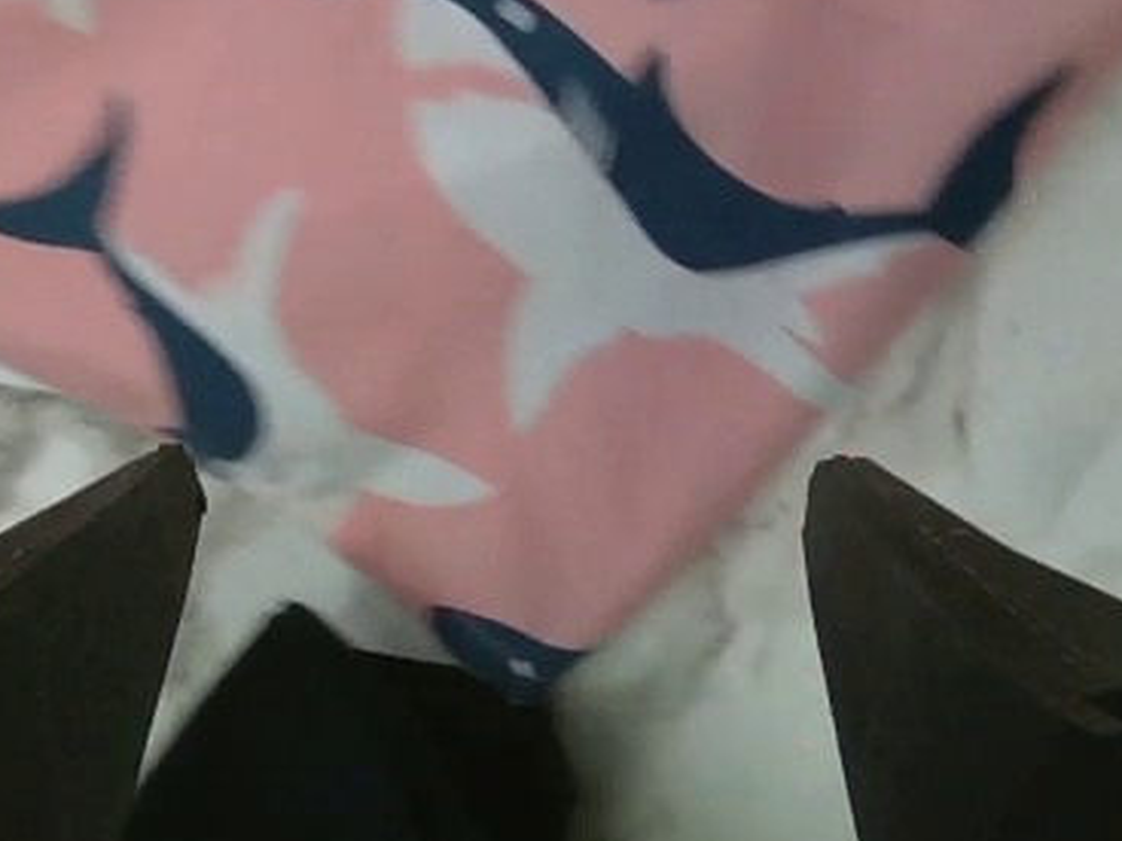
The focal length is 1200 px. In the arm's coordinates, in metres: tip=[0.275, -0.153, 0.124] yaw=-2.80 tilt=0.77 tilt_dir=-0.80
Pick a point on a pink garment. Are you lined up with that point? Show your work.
Pink garment: at (437, 50)
Where the gripper would land if lowered straight down: (722, 342)
Gap right in the image: about -0.051 m
Gap up in the image: about 0.059 m
Image right, in the arm's axes = (cos(yaw), sin(yaw)) = (cos(-2.80), sin(-2.80)) = (-0.942, -0.335)
Image up, in the arm's axes = (-sin(yaw), cos(yaw)) = (0.335, -0.942)
Move = gap right * image right + gap up * image up = -0.051 * (-0.942, -0.335) + 0.059 * (0.335, -0.942) = (0.068, -0.038) m
Goal = tip + move = (0.275, -0.153) + (0.068, -0.038) = (0.343, -0.191) m
Distance to move = sqrt(0.068^2 + (-0.038)^2) = 0.078 m
Lined up (within 0.02 m)? 0.078 >= 0.02, so no
